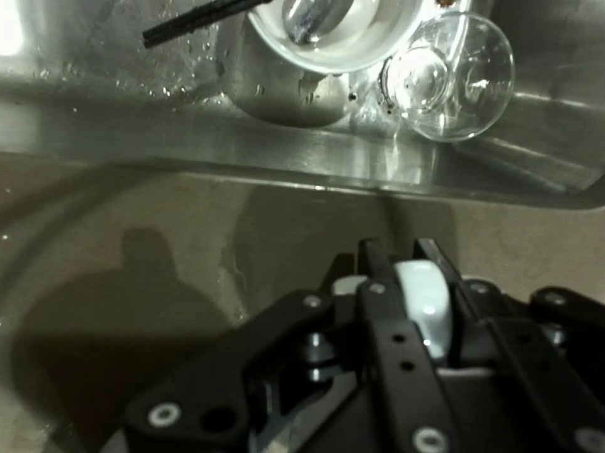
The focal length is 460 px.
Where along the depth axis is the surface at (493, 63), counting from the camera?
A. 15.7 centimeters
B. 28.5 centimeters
B
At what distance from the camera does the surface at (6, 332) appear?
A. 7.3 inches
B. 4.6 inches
A
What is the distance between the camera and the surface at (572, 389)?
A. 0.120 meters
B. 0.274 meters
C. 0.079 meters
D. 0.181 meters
C
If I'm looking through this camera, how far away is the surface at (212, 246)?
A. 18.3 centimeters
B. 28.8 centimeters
A
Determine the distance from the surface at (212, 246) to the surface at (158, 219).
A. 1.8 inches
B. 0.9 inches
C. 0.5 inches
B
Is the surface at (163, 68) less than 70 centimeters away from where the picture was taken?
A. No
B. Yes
B
